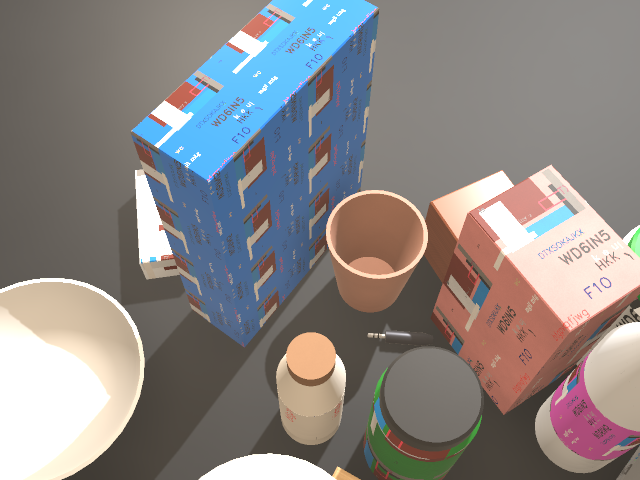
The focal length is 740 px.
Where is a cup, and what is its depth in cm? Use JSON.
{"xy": [374, 247], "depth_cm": 60.9}
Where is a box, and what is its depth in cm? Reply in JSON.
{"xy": [261, 155], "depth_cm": 41.6}
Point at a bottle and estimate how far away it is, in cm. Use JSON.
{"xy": [311, 389], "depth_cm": 45.8}
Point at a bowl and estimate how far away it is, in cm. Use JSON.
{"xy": [63, 376], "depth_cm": 56.7}
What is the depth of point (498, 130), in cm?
69.0
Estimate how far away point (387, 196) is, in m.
0.556
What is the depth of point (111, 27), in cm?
74.9
